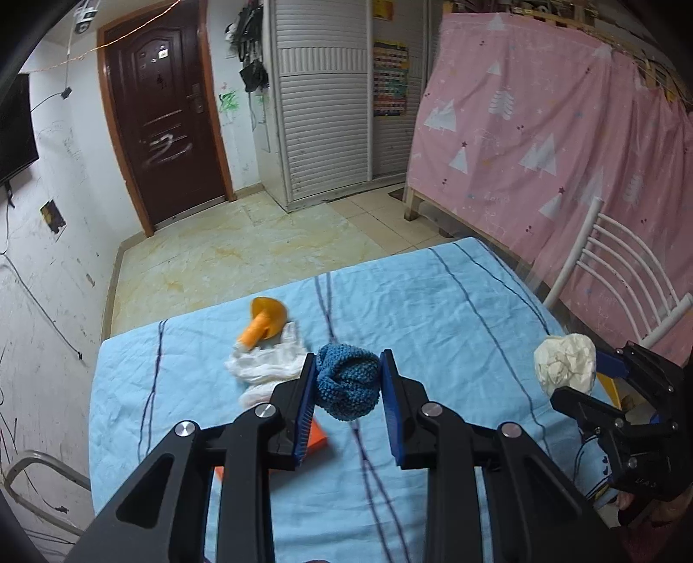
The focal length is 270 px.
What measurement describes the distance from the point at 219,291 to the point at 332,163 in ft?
3.973

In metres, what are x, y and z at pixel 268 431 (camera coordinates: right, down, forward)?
(-0.025, 0.042, 0.071)

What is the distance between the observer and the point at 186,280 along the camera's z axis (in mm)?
1400

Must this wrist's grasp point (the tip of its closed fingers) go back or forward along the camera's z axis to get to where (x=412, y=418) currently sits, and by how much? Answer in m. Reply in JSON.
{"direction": "back", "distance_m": 0.055}

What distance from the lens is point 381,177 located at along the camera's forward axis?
212.7cm

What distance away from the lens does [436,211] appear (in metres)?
1.555

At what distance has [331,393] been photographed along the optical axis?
0.099 metres

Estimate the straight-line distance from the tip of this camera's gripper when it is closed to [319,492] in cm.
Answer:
11.7

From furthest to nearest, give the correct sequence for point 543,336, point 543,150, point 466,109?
point 466,109, point 543,150, point 543,336

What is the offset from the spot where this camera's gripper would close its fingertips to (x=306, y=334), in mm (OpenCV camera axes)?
(-41, 4, 129)

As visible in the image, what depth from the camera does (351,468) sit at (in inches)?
6.78

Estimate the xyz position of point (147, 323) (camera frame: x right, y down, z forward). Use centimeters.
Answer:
(-112.1, 15.7, 117.4)

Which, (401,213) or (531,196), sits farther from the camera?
(401,213)

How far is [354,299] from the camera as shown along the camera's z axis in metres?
0.290

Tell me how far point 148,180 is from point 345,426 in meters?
2.351

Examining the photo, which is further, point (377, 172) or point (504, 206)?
point (377, 172)

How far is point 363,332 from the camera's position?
0.858ft

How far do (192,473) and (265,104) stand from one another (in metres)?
1.886

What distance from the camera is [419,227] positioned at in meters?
1.724

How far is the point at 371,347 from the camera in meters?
0.250

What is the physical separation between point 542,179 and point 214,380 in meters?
1.387

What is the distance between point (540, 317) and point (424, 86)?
236.3cm

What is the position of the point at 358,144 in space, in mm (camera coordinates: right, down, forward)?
(80, -1144, 1788)

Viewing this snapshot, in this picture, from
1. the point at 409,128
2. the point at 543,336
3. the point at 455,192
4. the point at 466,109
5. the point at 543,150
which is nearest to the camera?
the point at 543,336

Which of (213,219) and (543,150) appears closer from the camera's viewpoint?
(543,150)

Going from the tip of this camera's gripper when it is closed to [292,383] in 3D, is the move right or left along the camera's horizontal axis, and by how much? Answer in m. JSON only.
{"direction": "left", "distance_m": 0.021}

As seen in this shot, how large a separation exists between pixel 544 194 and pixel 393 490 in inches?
51.72
